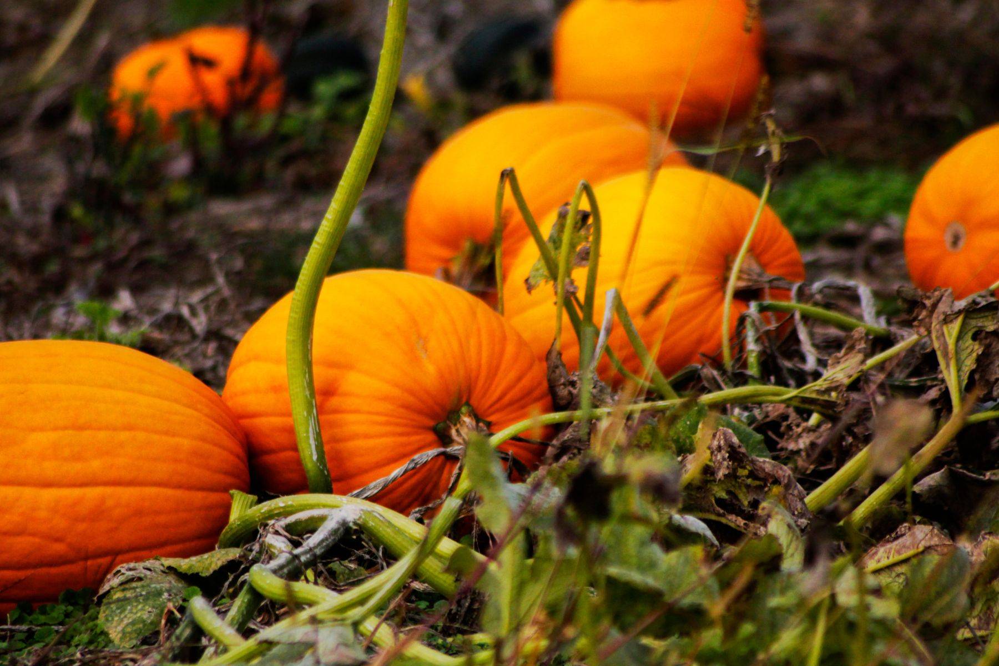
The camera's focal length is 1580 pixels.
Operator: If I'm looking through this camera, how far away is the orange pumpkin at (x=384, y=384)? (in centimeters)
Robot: Roughly 149.9 cm.
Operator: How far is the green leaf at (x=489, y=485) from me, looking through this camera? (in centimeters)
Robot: Roughly 116.6 cm.
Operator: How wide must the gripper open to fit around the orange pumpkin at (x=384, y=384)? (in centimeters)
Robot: Roughly 29.6 cm.
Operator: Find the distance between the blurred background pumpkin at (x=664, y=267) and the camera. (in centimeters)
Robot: Roughly 167.7 cm.
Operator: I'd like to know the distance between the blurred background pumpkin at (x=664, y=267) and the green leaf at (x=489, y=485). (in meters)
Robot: Roughly 0.573 m.
